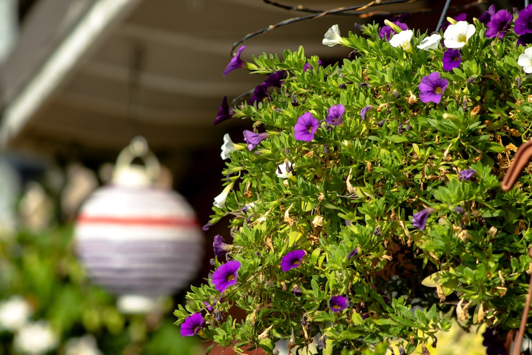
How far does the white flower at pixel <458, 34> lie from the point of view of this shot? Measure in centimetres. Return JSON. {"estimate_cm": 78.8}
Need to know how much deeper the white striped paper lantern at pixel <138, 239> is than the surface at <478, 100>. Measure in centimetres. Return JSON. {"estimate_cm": 112.5}
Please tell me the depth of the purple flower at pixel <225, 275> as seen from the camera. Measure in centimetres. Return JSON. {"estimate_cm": 81.6}
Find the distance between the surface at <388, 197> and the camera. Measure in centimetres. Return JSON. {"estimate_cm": 78.8}
